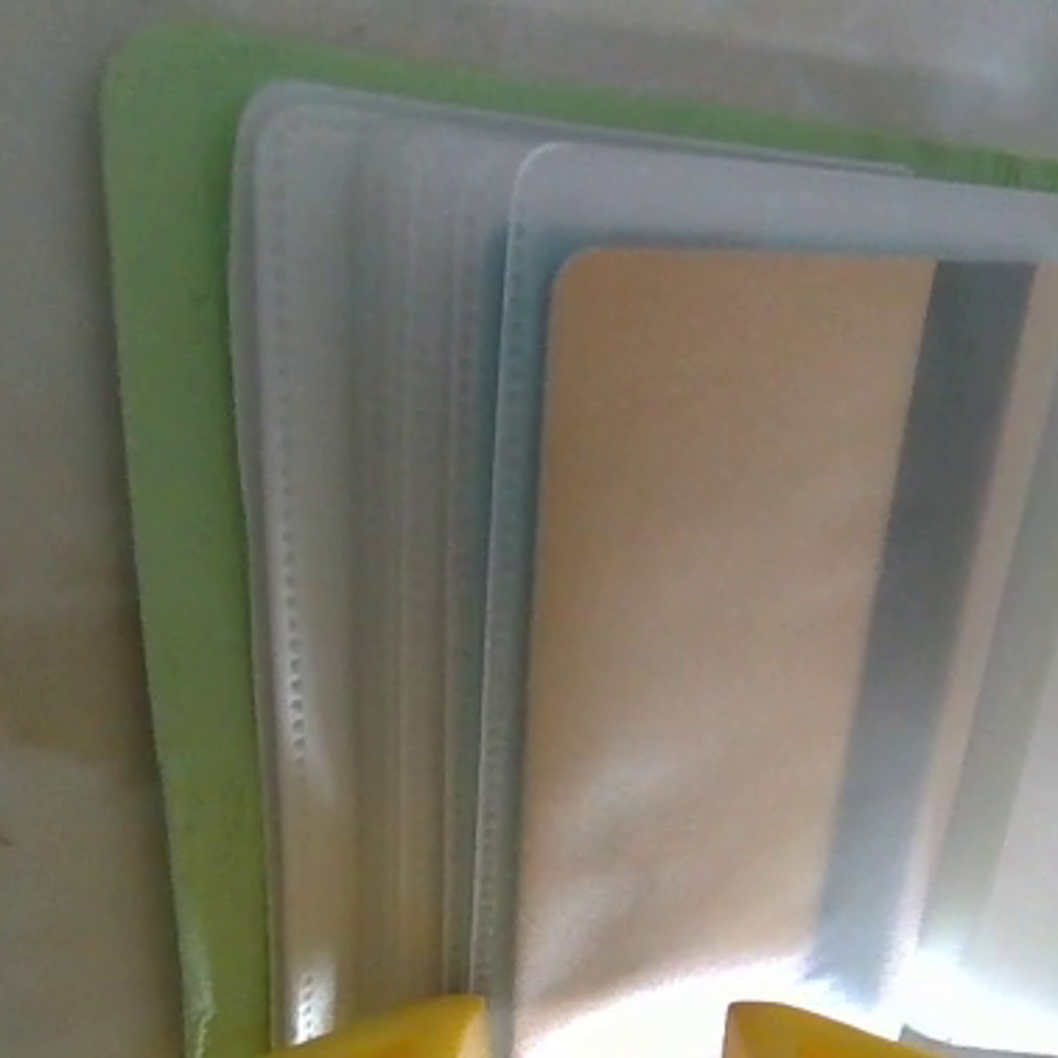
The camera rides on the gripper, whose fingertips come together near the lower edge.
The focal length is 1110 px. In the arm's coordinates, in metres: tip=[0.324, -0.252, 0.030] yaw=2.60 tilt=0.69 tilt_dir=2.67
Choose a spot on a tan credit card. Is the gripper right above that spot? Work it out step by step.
Tan credit card: at (701, 617)
Where the gripper would land: (558, 1011)
Error right in the image ≈ 0.014 m
Error up in the image ≈ 0.034 m
Image right, in the arm's axes = (cos(yaw), sin(yaw)) = (cos(2.60), sin(2.60)) = (-0.857, 0.516)
Image up, in the arm's axes = (-sin(yaw), cos(yaw)) = (-0.516, -0.857)
Move = error right · image right + error up · image up = 0.014 · (-0.857, 0.516) + 0.034 · (-0.516, -0.857) = (-0.030, -0.022) m
Target = tip + move = (0.324, -0.252) + (-0.030, -0.022) = (0.294, -0.274) m
Distance to move = √((-0.030)² + (-0.022)²) = 0.037 m
Lined up (within 0.02 m)? 0.037 ≥ 0.02, so no
